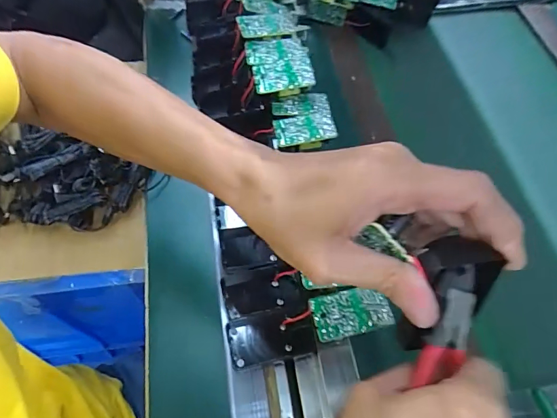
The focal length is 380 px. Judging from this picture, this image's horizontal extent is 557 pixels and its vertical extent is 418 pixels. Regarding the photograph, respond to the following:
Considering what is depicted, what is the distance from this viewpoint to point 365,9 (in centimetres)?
65.6

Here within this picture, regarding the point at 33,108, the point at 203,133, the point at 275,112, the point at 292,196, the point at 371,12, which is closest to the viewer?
the point at 292,196

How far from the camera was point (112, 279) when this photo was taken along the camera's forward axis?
0.44m

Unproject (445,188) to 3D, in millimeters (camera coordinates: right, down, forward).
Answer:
(77, -8, 182)

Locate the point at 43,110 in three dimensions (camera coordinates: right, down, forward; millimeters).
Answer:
(-186, -76, 303)

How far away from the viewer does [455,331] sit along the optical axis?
7.99 inches

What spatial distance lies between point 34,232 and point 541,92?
0.78 meters

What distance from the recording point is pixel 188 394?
19.05 inches

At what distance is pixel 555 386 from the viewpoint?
36.1cm

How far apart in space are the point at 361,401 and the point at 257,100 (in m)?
0.33

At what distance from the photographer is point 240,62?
0.46 meters

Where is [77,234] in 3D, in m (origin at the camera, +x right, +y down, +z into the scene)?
(-0.254, 0.034, 0.468)

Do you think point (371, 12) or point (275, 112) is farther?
point (371, 12)

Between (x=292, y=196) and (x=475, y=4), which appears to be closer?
(x=292, y=196)

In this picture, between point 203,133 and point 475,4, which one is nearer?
point 203,133

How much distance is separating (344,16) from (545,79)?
335 millimetres

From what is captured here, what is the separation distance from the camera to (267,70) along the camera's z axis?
0.44 m

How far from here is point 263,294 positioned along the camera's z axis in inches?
14.27

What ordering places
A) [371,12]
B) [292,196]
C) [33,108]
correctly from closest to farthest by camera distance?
[292,196] → [33,108] → [371,12]

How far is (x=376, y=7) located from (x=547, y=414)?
60.1 centimetres

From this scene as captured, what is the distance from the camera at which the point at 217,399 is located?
48.3cm

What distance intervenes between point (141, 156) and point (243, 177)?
100 millimetres
